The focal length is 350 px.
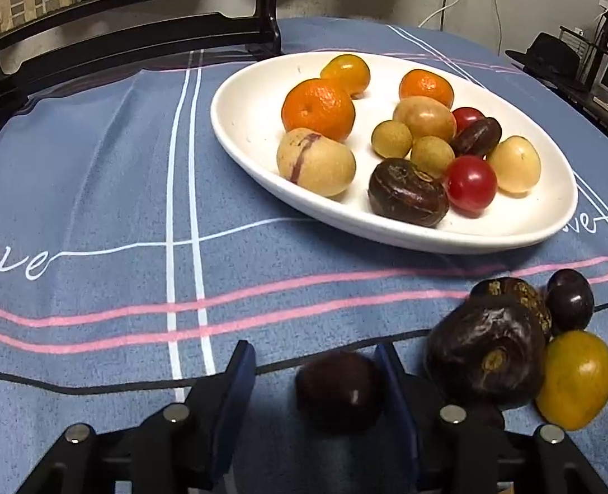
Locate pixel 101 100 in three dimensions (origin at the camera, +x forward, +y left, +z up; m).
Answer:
(0.275, 0.200, 0.146)

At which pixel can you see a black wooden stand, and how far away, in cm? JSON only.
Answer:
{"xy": [117, 38], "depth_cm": 28.1}

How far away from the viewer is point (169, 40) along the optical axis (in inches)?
11.91

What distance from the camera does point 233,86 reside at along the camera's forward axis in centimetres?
22.3

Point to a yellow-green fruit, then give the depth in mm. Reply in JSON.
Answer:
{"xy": [576, 381], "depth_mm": 91}

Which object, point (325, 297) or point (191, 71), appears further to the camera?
point (191, 71)

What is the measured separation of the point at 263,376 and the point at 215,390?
0.033 metres

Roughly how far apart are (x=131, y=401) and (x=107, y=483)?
0.053 m

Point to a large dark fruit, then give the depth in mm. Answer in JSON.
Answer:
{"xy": [486, 347], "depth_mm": 101}

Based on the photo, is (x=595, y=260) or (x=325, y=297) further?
(x=595, y=260)

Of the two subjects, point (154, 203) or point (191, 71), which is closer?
point (154, 203)

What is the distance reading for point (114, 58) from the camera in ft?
0.959

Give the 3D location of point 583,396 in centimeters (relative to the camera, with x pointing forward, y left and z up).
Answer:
(8.8, -10.5, -5.5)

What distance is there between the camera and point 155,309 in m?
0.136

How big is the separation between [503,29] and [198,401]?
4.722ft

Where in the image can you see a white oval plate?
(252, 151)

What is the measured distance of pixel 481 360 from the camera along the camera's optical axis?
0.101m

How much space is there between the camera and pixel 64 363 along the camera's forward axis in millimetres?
112

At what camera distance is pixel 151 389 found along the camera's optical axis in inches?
4.42

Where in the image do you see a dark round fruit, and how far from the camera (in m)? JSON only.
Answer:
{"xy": [338, 393], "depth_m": 0.098}

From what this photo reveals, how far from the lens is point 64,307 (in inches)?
5.10

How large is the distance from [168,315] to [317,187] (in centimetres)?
8.7
